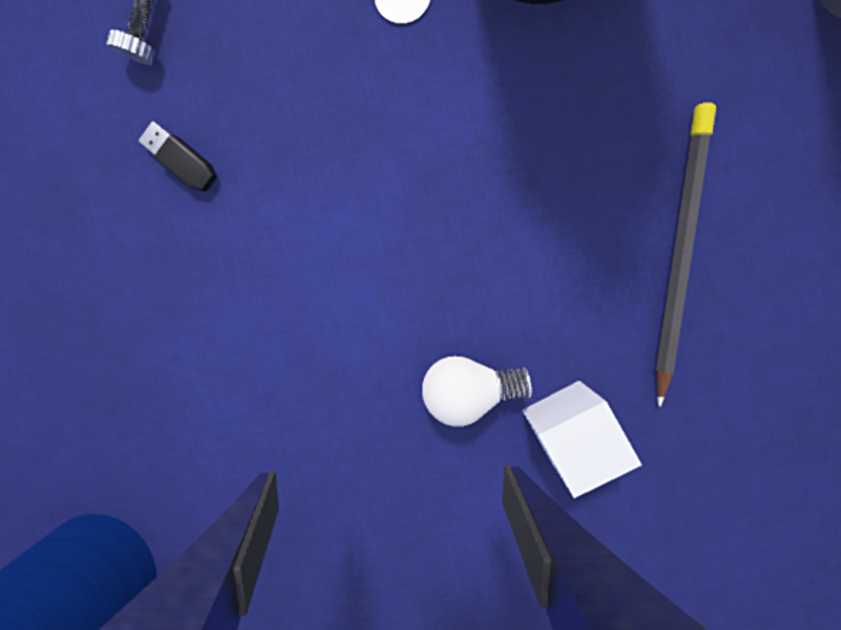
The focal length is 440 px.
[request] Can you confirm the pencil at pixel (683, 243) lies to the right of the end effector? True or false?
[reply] True.
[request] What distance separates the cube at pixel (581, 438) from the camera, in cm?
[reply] 18.4
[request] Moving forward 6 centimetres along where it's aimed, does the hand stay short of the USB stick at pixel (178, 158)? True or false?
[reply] True.
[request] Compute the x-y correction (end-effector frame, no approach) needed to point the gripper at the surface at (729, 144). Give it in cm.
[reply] right 15.4, then up 10.0
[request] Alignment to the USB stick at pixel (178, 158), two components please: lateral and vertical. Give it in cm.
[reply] left 9.9, then up 9.4
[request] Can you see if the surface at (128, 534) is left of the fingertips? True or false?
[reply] True.
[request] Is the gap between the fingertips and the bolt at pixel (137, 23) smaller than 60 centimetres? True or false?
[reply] True.
